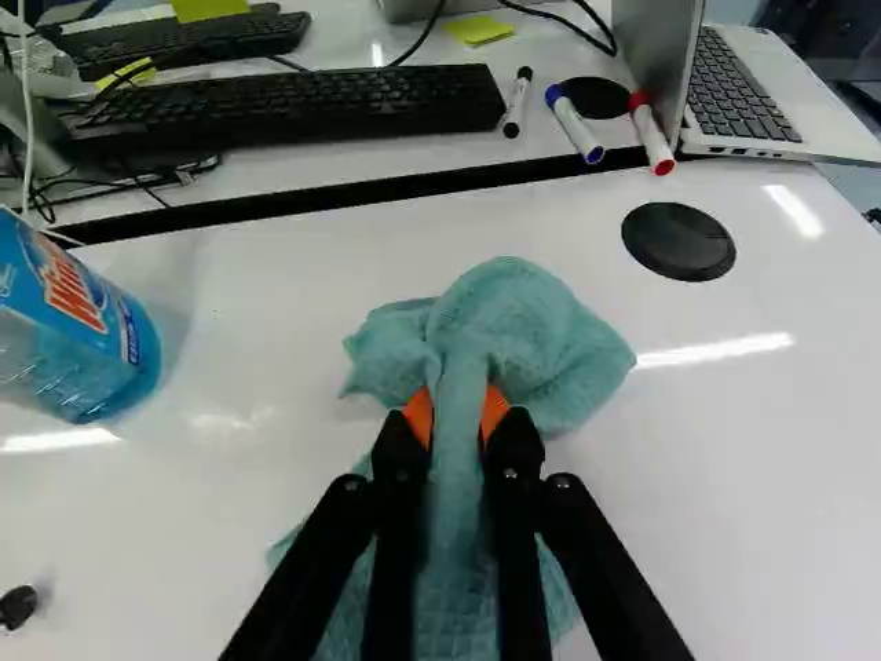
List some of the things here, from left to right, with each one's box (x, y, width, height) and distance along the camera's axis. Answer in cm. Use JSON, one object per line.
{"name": "black keyboard", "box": [56, 3, 255, 78], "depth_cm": 42.8}
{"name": "black keyboard", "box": [63, 65, 442, 89], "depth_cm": 32.5}
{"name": "yellow sticky note", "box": [445, 15, 70, 32], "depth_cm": 45.3}
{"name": "silver laptop", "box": [613, 0, 268, 165], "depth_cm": 35.3}
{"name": "red whiteboard marker", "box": [629, 91, 47, 85], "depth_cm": 29.7}
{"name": "black keyboard", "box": [688, 28, 115, 115], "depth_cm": 34.5}

